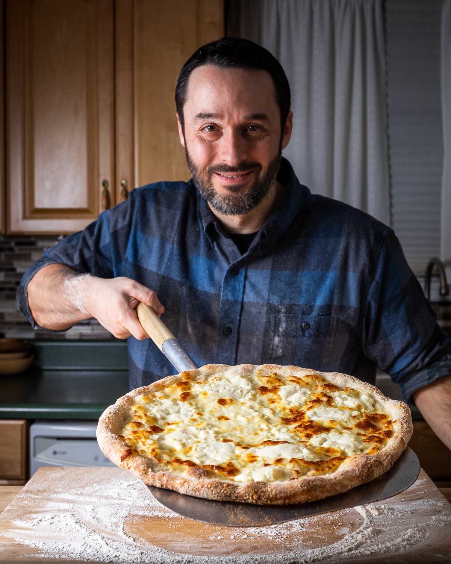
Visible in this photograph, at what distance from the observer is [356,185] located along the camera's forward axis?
3.04m

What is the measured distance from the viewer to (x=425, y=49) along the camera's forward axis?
3068mm

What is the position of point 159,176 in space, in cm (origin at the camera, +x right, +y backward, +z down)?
(-29, -252, -47)

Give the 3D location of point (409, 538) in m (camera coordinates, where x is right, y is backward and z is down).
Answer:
(0.37, -1.13, 0.51)

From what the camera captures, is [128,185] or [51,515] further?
[128,185]

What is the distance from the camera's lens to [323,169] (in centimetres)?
304

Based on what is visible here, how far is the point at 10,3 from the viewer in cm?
252

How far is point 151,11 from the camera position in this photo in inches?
98.0

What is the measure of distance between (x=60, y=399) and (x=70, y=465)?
267 millimetres

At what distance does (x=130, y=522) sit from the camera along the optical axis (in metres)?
1.17

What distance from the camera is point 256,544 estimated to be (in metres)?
1.10

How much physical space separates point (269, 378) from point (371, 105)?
85.5 inches

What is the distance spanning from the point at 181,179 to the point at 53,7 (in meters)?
0.96

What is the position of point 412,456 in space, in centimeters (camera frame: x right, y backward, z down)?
(34, -103, 32)

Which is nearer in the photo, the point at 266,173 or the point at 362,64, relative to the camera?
the point at 266,173

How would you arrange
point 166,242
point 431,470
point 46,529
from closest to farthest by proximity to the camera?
point 46,529, point 166,242, point 431,470

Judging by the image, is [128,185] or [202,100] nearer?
[202,100]

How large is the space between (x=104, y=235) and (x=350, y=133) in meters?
1.73

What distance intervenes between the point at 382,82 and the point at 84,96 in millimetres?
1567

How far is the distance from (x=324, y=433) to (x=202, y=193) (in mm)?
819

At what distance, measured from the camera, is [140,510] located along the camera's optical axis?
1221 millimetres

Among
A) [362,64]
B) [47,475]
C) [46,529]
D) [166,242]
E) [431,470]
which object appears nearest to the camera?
[46,529]

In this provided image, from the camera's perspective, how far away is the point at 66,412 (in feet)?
7.15
